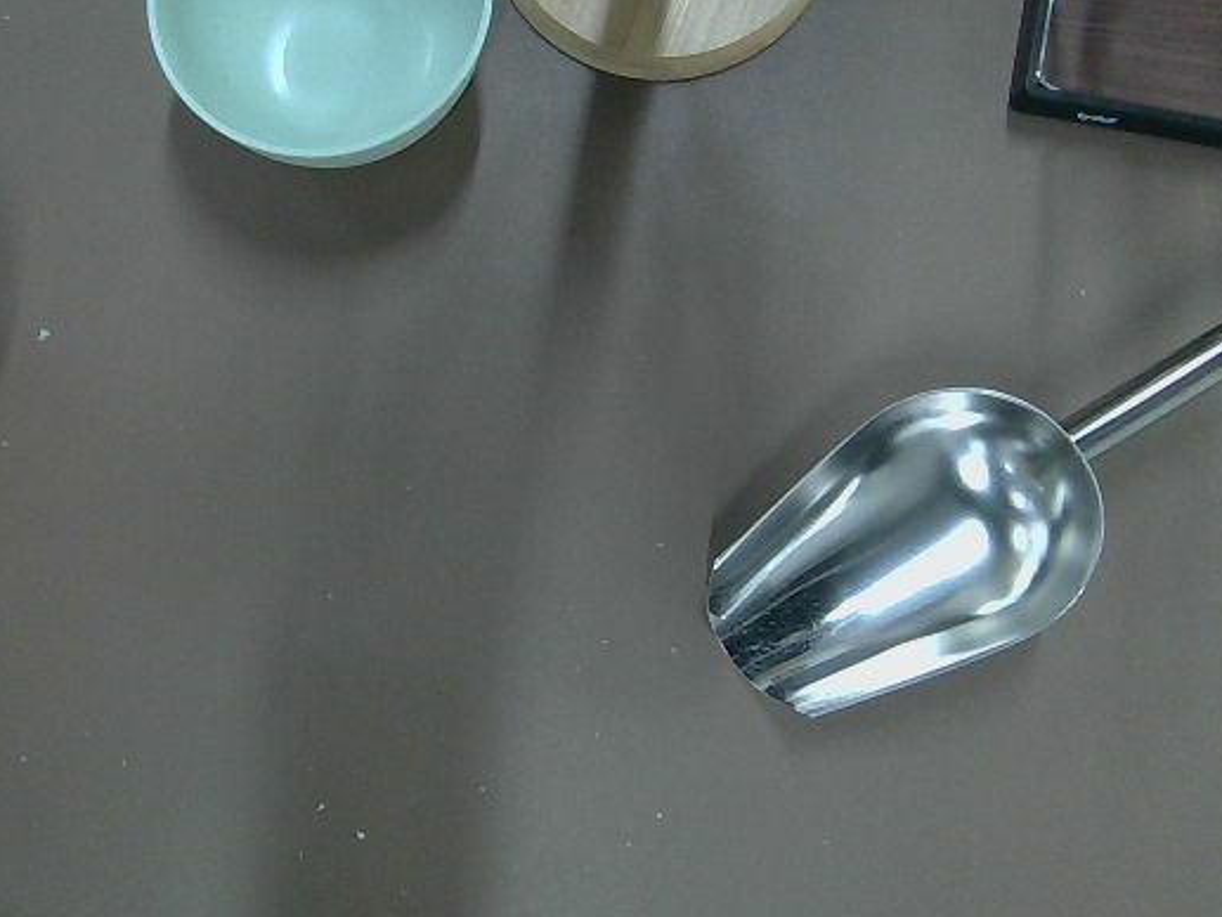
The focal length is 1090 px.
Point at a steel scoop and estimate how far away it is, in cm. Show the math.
Location: (937, 542)
Opposite edges: (967, 389), (1051, 622)
Size in pixels = √((1051 − 967)² + (622 − 389)²) = 248 px
Real size ≈ 9.0 cm
Depth = focal length × real size ÷ size in pixels = 1090 × 9.0 ÷ 248 = 39.6 cm
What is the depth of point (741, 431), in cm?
45.0
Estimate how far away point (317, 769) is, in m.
0.44
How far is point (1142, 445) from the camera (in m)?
0.44
